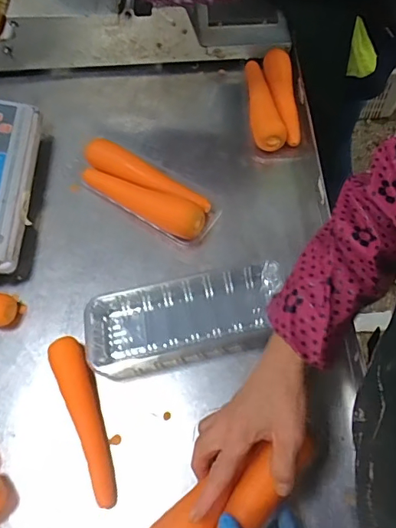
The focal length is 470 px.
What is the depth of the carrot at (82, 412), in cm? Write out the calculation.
Edge pixels: (60, 337), (116, 502)
Real span ≈ 19.2 cm
Span in pixels = sqrt((116 - 60)^2 + (502 - 337)^2) = 174 px
Distance from the camera = focal length * real span / span in pixels = 470 * 19.2 / 174 = 51.9 cm
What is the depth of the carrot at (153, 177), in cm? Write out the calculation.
Edge pixels: (85, 147), (209, 203)
Real span ≈ 19.7 cm
Span in pixels = sqrt((209 - 85)^2 + (203 - 147)^2) = 136 px
Distance from the camera = focal length * real span / span in pixels = 470 * 19.7 / 136 = 68.1 cm
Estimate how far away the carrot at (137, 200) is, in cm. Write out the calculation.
Edge pixels: (83, 173), (204, 229)
Real span ≈ 18.9 cm
Span in pixels = sqrt((204 - 83)^2 + (229 - 173)^2) = 133 px
Distance from the camera = focal length * real span / span in pixels = 470 * 18.9 / 133 = 66.8 cm
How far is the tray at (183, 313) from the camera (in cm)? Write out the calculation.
Edge pixels: (83, 331), (281, 287)
Real span ≈ 24.6 cm
Span in pixels = sqrt((281 - 83)^2 + (331 - 287)^2) = 203 px
Distance from the camera = focal length * real span / span in pixels = 470 * 24.6 / 203 = 57.0 cm
